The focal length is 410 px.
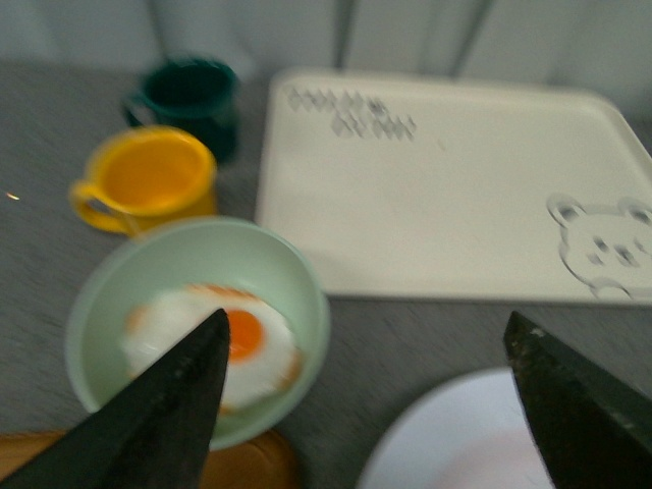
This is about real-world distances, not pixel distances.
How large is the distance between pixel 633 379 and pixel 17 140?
21.69 inches

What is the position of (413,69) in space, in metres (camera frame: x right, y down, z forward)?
(0.094, -0.194, 0.434)

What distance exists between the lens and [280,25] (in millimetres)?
404

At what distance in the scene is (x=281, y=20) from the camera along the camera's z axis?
401 millimetres

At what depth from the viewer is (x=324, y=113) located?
431mm

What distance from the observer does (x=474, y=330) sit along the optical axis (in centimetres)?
30.4

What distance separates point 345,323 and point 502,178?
0.743 ft

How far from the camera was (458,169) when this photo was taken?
399mm

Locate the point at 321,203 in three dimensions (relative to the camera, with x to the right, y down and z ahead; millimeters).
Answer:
(-4, -41, 354)

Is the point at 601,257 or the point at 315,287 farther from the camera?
the point at 601,257

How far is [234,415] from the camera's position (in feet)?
0.733

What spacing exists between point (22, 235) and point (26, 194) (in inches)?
1.86

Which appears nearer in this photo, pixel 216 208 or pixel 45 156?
pixel 216 208

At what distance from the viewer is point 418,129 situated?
430 mm

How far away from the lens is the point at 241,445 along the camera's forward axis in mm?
228

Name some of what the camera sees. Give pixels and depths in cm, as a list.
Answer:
- yellow mug (148,183): 29.6 cm

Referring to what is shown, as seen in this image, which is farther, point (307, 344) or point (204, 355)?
point (307, 344)

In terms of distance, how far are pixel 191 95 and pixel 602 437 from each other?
0.368 meters
